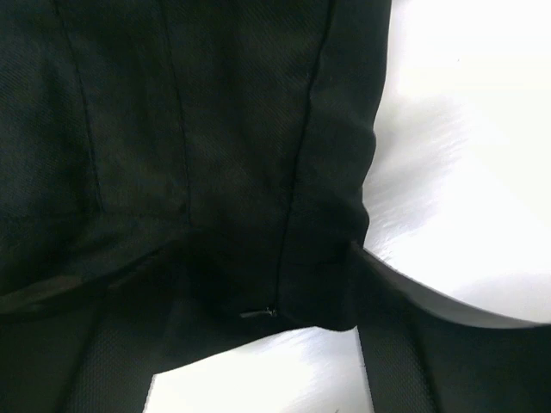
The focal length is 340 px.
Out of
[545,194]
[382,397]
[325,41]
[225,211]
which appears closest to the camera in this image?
[382,397]

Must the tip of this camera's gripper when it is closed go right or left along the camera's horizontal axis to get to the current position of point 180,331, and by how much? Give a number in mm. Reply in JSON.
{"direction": "left", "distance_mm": 38}

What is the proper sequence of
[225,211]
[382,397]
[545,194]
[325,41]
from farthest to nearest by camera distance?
[545,194]
[225,211]
[325,41]
[382,397]

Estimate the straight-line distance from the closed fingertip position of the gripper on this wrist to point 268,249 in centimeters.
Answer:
0.4

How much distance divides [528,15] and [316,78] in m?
0.122

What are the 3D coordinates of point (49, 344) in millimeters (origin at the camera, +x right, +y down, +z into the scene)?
(-43, 26, 64)

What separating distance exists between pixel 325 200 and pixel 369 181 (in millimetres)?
36

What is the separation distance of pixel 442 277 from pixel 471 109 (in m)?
0.086

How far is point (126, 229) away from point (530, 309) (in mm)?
208

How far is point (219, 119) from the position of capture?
0.142 metres

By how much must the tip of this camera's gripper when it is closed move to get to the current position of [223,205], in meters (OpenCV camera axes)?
(-0.017, -0.019, 0.000)

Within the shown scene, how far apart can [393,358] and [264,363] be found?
97 mm

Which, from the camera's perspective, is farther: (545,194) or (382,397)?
(545,194)

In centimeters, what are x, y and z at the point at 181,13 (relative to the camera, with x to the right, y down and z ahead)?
(-3.6, -7.6, 12.9)

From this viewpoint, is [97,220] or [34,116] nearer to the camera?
[34,116]

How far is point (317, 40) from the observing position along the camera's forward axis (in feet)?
0.420

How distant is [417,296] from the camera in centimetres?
8.8

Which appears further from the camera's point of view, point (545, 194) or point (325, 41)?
point (545, 194)

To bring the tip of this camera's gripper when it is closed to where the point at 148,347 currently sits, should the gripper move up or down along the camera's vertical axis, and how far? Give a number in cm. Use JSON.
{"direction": "down", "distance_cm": 3.0}

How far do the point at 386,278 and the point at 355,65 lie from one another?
0.087 metres

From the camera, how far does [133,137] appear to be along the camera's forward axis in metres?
0.147

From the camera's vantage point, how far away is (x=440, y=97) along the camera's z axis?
6.54 inches

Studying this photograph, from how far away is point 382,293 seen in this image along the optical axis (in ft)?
0.324

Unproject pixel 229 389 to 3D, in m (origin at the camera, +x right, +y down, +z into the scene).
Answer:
(-0.024, 0.092, 0.172)

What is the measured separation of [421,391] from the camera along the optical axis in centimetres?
7.3

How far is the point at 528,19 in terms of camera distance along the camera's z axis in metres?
0.165

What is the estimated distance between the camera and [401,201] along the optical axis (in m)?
0.169
